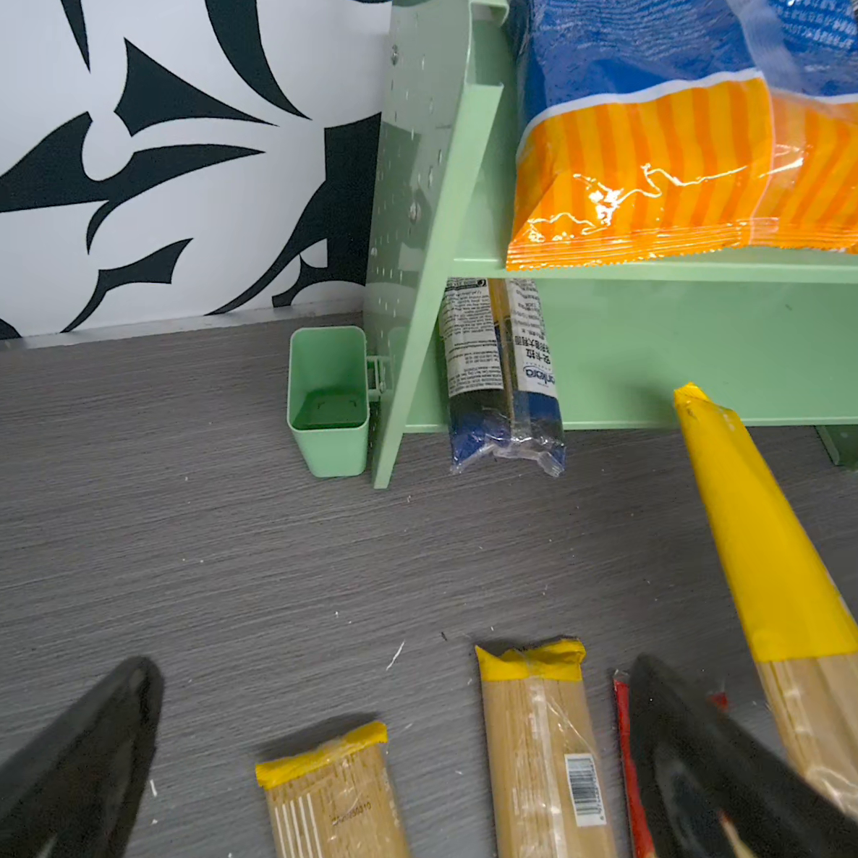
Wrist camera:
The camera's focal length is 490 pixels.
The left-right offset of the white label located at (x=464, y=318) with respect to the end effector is 0.061 meters right.
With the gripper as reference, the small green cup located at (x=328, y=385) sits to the left.
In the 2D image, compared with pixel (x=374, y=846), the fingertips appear higher.
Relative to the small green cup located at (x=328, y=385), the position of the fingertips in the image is lower.
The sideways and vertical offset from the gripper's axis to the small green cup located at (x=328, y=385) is 0.051 meters left and 0.101 meters down.
